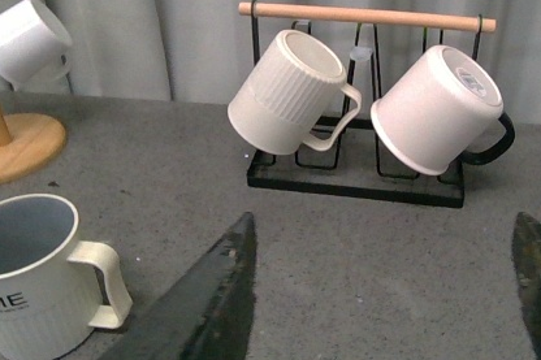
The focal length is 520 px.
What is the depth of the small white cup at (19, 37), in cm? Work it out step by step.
Physical span ≈ 6.8 cm
Opposite edges: (4, 11), (39, 72)
Span in pixels = √((39 - 4)² + (72 - 11)²) = 70 px
Distance from the camera = focal length × physical span / span in pixels = 520 × 6.8 / 70 = 50.5 cm
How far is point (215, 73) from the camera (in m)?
0.69
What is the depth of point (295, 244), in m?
0.48
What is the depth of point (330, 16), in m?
0.50
